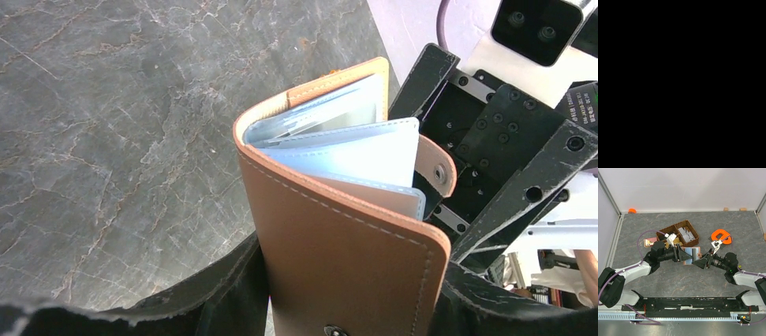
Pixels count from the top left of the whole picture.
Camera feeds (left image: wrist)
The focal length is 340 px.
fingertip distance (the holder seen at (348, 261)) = 0.059 m
